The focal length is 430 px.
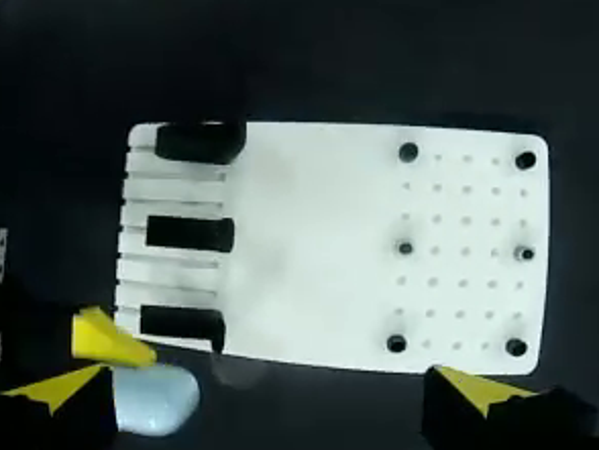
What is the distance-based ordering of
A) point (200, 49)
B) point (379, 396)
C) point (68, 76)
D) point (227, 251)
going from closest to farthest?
point (227, 251)
point (379, 396)
point (200, 49)
point (68, 76)

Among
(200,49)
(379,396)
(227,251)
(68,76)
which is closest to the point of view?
(227,251)

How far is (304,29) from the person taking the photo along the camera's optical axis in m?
0.29

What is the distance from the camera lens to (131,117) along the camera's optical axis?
309 mm

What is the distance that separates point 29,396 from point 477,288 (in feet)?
0.81

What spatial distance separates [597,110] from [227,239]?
10.74 inches

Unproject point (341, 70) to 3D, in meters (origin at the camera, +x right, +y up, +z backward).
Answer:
(0.029, 0.107, -0.284)

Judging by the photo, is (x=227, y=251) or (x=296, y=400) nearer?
(x=227, y=251)

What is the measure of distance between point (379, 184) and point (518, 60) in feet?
0.46

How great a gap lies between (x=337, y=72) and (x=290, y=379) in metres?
0.21

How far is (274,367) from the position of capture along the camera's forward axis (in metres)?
0.28

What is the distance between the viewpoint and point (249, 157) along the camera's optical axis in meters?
0.28

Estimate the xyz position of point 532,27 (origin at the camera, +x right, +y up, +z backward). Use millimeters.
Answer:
(174, 145, -261)

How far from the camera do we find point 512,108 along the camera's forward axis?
261 mm

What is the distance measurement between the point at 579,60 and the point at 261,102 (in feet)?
0.79

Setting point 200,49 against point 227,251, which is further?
point 200,49

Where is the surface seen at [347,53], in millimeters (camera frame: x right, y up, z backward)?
(34, 119, -284)

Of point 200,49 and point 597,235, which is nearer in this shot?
point 597,235

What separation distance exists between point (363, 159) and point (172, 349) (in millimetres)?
187

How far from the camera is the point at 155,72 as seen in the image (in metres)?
0.31

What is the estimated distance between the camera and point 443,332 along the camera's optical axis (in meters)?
0.26

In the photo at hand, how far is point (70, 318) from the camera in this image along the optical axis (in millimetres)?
175

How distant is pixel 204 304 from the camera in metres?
0.28
